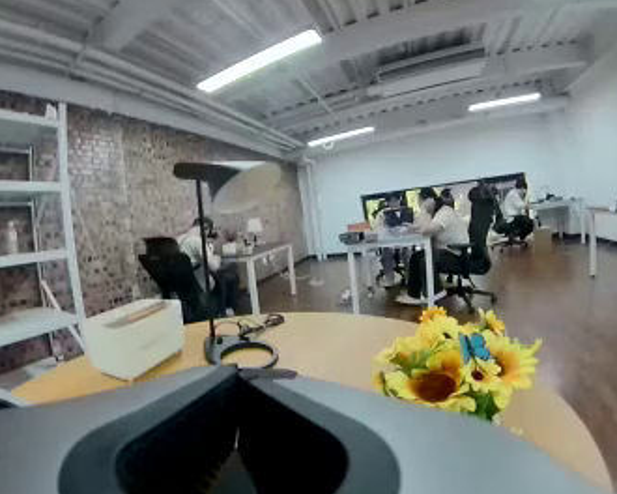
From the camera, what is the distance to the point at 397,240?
8.535 feet

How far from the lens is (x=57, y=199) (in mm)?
1679

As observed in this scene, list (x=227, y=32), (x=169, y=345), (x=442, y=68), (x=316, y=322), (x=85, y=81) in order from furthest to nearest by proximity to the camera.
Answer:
(x=442, y=68), (x=227, y=32), (x=85, y=81), (x=316, y=322), (x=169, y=345)

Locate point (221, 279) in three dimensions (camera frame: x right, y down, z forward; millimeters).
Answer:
(-762, 300, 2429)

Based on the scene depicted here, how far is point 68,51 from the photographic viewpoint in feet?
4.65

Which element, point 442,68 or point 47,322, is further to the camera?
point 442,68

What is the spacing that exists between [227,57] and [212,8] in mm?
830

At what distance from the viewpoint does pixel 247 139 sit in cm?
451.0

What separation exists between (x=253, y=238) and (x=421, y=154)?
3.87m

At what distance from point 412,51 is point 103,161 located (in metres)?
3.89

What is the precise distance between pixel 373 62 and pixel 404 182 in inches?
103.68

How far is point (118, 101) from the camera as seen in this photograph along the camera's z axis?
7.325ft

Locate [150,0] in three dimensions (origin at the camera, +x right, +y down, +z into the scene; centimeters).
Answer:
(-104.4, -180.4, 140.8)

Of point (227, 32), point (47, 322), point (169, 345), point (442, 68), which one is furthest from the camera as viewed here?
point (442, 68)

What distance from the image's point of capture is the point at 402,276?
11.911ft

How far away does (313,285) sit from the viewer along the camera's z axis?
4.20m

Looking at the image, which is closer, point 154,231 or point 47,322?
point 47,322

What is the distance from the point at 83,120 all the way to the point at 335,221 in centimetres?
490.6

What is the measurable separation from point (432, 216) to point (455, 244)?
0.35m

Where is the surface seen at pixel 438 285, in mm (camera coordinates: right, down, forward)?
(1287, 380, 2805)

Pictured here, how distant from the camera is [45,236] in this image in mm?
1590

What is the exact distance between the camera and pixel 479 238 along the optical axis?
106.64 inches

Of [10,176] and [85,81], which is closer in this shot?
[10,176]
